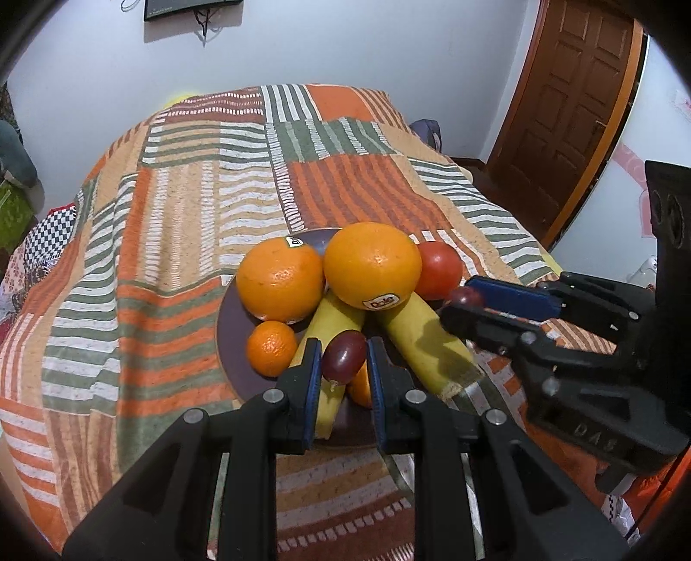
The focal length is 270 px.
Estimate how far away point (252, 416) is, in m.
0.067
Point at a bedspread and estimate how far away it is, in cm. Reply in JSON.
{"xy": [159, 207], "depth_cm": 24.6}
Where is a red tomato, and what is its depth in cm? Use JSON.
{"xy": [442, 266], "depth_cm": 19.0}
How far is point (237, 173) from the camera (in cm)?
31.7
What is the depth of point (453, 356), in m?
0.148
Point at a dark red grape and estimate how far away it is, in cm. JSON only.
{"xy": [344, 357], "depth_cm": 11.1}
